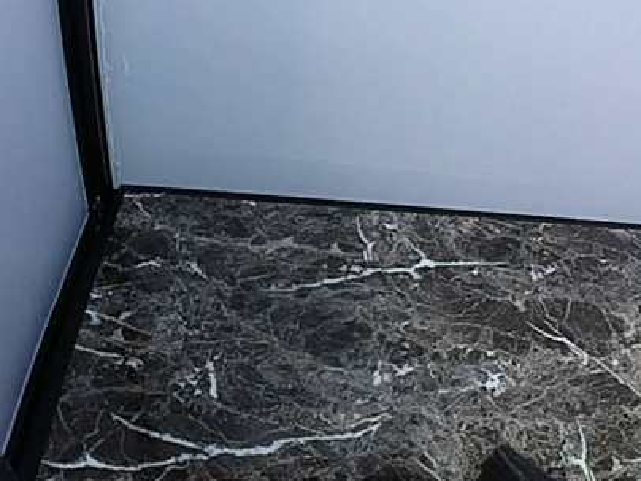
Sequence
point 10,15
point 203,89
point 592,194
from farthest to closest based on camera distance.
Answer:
point 592,194, point 203,89, point 10,15

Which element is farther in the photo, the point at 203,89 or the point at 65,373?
the point at 203,89

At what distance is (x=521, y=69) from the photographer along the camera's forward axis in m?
0.58

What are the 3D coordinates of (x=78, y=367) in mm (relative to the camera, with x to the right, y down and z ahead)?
(-212, 117, 444)

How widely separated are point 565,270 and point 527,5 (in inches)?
12.32

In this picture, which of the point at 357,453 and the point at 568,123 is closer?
the point at 357,453

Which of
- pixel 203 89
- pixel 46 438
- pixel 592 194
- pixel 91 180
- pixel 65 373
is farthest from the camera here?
pixel 592 194

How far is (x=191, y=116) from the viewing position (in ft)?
1.96

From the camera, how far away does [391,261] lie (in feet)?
1.98

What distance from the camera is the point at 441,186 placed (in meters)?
0.68

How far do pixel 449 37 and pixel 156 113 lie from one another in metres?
0.34

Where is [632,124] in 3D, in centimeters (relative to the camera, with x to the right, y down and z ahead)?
(41.8, -14.3, 63.4)

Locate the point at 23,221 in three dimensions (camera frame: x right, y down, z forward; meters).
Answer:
(-0.263, -0.014, 0.433)

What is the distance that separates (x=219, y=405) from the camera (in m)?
0.45

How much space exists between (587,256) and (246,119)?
1.520 feet

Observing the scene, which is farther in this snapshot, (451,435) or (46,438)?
(451,435)

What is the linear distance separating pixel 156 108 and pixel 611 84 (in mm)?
555

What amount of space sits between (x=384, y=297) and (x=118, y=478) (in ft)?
1.03

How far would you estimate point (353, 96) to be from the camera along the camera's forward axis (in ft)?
1.95

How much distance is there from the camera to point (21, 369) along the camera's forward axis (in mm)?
436

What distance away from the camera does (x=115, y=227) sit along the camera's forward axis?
0.58m

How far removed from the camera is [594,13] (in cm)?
53.4

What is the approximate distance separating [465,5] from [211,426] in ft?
1.57
